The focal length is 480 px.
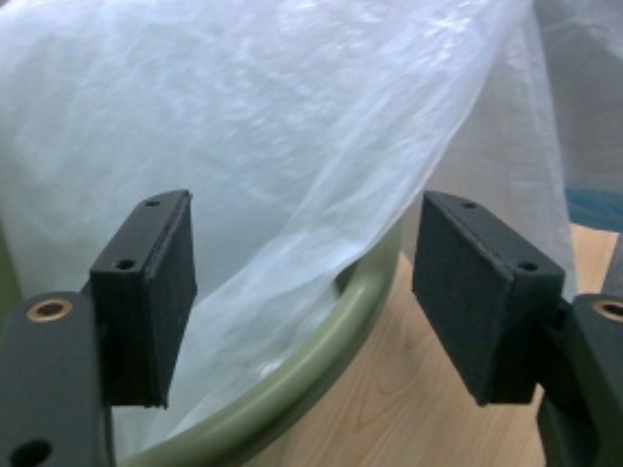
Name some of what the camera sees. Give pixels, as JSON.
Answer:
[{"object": "film", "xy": [253, 143]}]

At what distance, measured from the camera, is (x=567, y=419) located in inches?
2.89

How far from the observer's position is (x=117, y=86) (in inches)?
7.00

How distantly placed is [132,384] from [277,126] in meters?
0.105

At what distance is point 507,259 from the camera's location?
0.082m

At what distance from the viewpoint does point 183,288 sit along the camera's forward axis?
97 millimetres

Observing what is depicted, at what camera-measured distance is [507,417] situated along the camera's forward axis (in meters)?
0.309

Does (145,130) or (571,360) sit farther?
(145,130)

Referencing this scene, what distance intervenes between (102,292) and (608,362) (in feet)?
0.240

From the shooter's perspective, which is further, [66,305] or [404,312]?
[404,312]

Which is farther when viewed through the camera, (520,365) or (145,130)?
(145,130)

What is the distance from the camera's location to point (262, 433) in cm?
10.5

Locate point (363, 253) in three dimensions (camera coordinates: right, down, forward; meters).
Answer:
(0.014, 0.006, 0.136)

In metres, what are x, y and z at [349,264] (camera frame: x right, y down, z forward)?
(0.010, 0.009, 0.135)

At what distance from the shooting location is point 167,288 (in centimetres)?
8.6

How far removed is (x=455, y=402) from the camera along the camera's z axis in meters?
0.314

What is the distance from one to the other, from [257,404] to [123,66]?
139mm

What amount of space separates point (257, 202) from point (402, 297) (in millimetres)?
239
